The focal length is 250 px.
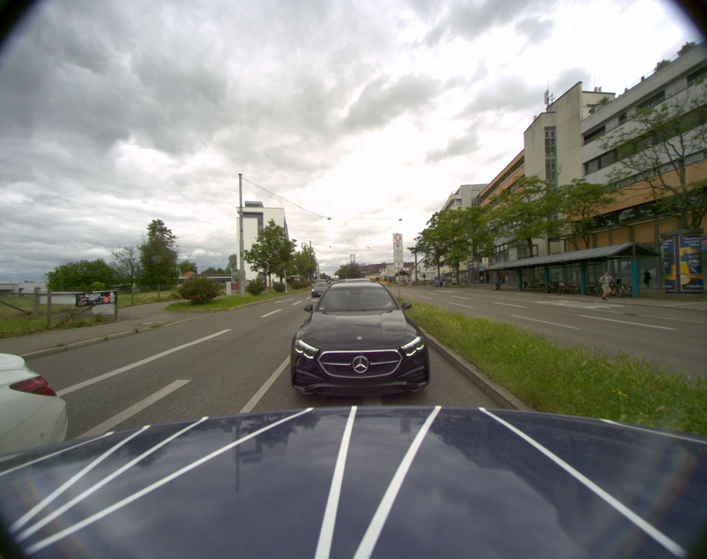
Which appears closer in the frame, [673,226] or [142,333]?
[142,333]

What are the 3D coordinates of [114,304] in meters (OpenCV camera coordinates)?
(-9.84, 0.89, 10.16)

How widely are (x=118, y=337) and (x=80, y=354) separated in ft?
4.73

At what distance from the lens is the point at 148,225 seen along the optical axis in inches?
1962

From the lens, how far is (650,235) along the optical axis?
2313 centimetres

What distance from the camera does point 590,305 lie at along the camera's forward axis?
15.3 m

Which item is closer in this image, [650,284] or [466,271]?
[650,284]

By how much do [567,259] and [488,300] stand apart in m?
7.35

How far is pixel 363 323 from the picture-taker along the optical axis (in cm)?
395

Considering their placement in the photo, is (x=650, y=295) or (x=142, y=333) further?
(x=650, y=295)

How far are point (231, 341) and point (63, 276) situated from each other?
46.9 meters

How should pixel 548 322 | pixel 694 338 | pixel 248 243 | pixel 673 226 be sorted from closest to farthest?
pixel 694 338, pixel 548 322, pixel 673 226, pixel 248 243

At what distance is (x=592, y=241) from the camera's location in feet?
92.6

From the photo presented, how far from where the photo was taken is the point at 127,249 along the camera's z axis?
147 ft

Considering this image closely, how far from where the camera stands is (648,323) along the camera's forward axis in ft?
32.0

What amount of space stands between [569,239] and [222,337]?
39.1 metres

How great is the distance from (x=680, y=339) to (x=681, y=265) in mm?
13123

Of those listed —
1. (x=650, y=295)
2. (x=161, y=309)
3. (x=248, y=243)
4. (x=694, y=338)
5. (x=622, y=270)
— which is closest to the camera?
(x=694, y=338)

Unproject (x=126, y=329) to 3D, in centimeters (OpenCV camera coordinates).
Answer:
(-858, 175, 934)

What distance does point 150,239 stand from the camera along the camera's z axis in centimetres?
4836

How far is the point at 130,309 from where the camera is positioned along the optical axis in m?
16.1

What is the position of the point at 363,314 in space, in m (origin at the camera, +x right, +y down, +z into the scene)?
(0.18, 0.68, 5.20)

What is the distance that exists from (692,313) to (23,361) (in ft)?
78.6
